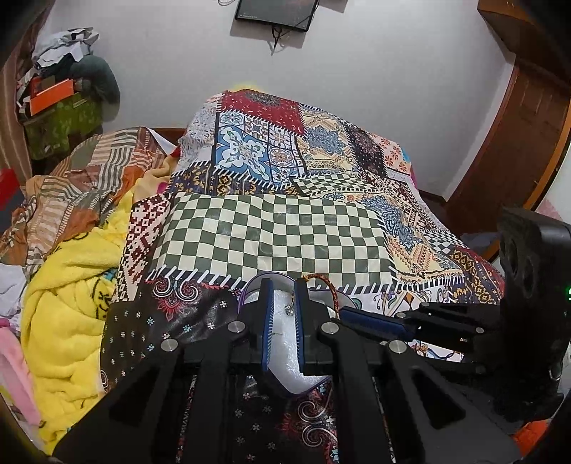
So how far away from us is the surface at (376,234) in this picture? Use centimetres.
I'd say 24.5 centimetres.
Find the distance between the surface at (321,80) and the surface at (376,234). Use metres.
My estimate is 1.248 metres.
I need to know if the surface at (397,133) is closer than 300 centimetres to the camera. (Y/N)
Y
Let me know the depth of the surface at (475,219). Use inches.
Maybe 57.0 inches.
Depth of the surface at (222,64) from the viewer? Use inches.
Roughly 36.9 inches.
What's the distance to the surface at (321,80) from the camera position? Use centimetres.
Its depth is about 109.5 centimetres.
